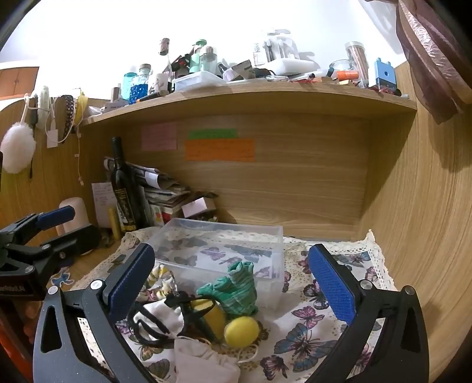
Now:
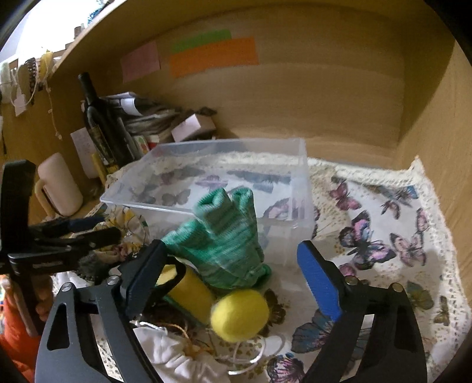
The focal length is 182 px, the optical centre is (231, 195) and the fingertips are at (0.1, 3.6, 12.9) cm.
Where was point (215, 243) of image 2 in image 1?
[236, 288]
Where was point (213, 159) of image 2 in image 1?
[214, 234]
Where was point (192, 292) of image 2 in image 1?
[216, 316]
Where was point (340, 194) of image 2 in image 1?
[306, 263]
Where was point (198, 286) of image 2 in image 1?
[219, 313]
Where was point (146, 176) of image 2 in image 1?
[160, 240]
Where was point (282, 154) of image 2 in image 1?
[266, 234]
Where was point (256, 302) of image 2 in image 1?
[252, 322]
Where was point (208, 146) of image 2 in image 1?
[211, 224]
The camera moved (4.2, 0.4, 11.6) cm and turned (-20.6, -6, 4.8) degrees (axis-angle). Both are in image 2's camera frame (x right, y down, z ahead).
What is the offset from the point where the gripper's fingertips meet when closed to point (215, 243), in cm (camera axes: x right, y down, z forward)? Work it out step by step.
In image 1: (236, 288)
Lens distortion: too large to triangulate
Estimated depth ≈ 10.5 cm
Right of the camera = (x − centre x) × depth / focal length = (215 − 231) × 10.5 / 182 = -0.9 cm
Down from the camera = (y − centre y) × depth / focal length = (243 − 195) × 10.5 / 182 = 2.8 cm
Offset = (right, down, depth) − fingertips = (-0.9, 2.8, 10.5) − (0.1, 3.6, 12.9) = (-1.0, -0.8, -2.4) cm
Would the fingertips close on that exact spot? maybe
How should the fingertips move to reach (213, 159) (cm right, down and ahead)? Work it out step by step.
In image 1: (214, 234)
Lens distortion: small
Without the rotation = (214, 234) rotated by (20.6, 6, -4.8) degrees = (234, 168)
Disparity in x = 234 − 213 = 21 px
Pixels from centre = 234 − 231 = 3 px
Depth = (focal length × move right − pixels from centre × move ahead) / disparity = (182 × 4.2 − 3 × 11.6) / 21 = (764.4 − 34.8) / 21 = 729.6 / 21 = 34.7 cm
Right of the camera ≈ -3.5 cm
Down from the camera ≈ -7.0 cm
Offset = (right, down, depth) − fingertips = (-3.5, -7.0, 34.7) − (0.1, 3.6, 12.9) = (-3.6, -10.6, 21.8) cm
Would the fingertips close on that exact spot? no
